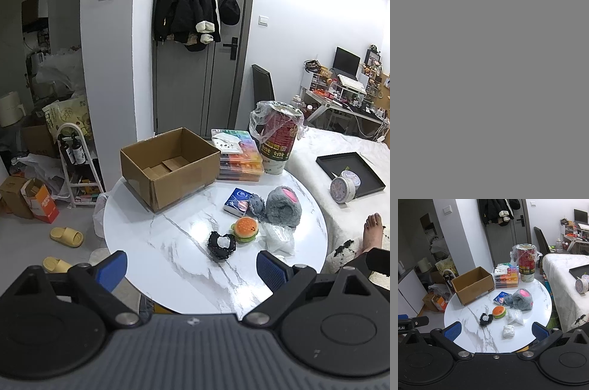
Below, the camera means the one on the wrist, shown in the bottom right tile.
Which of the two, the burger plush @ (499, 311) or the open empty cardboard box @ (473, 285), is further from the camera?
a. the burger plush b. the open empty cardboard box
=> b.
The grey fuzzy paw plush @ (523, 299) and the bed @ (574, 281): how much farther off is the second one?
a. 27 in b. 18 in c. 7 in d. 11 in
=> b.
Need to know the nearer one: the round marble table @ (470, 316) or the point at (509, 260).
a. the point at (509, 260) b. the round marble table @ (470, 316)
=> b.
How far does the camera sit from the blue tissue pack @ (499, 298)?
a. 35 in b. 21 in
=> b.
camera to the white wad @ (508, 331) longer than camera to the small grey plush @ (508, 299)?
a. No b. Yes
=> a.
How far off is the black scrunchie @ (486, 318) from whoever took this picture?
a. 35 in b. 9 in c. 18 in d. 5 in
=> c.
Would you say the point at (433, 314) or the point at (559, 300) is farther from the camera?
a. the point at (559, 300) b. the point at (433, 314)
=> b.
